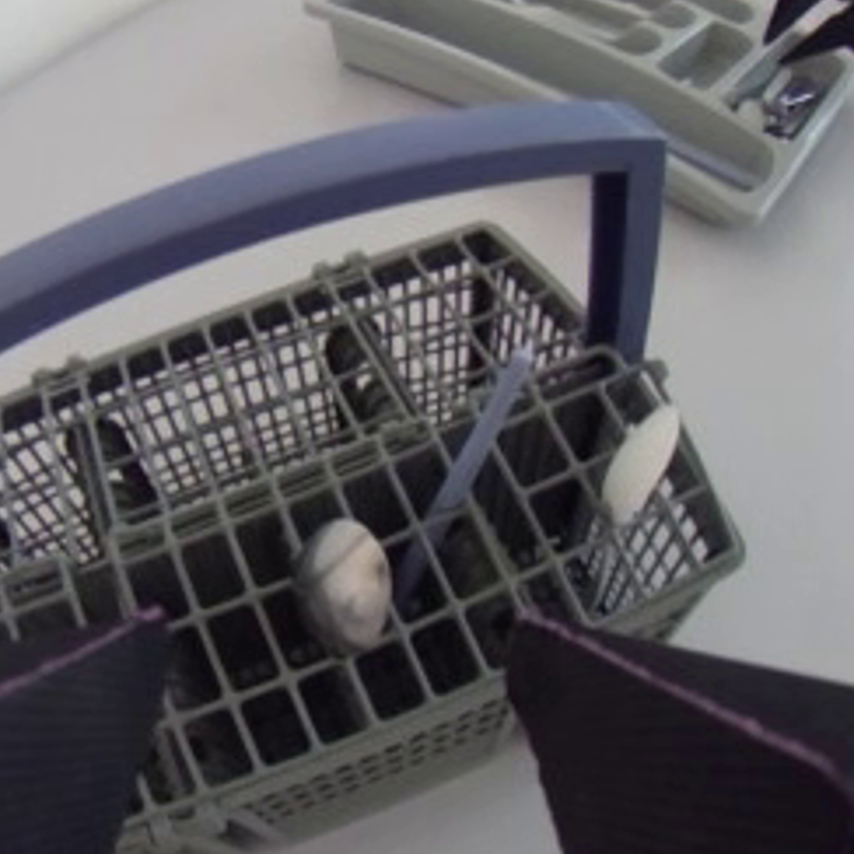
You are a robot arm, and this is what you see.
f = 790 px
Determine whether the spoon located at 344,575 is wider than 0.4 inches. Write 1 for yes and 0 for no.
1

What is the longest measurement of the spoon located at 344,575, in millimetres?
close to 31 millimetres

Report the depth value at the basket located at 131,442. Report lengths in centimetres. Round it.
The depth is 24 centimetres.

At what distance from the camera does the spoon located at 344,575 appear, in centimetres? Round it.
I'd say 18 centimetres.

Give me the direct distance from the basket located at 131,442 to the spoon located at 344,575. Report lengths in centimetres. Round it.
The distance is about 10 centimetres.

